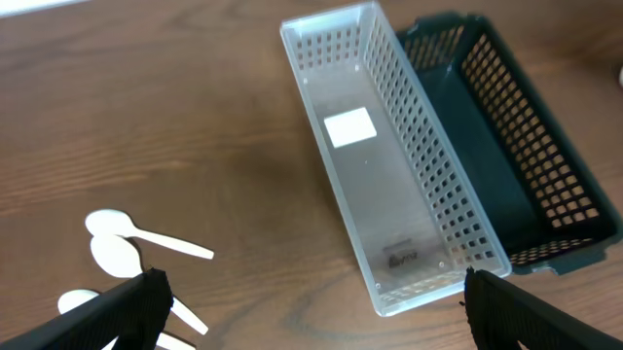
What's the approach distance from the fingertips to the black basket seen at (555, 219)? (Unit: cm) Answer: about 22.4 cm
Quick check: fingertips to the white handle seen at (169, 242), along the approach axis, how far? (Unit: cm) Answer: about 22.8 cm
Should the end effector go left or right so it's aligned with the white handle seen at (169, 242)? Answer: left
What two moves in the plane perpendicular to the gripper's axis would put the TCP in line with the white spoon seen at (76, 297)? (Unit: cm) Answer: left: 26.7 cm and down: 20.5 cm
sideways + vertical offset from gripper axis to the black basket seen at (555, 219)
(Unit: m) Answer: right: 0.271 m and down: 0.126 m
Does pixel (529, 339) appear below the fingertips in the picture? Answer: yes
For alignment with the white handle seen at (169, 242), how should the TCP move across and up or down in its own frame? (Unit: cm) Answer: left: 17.0 cm and down: 16.2 cm
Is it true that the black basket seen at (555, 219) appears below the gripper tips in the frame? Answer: no
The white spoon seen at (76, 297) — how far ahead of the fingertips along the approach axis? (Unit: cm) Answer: about 18.4 cm
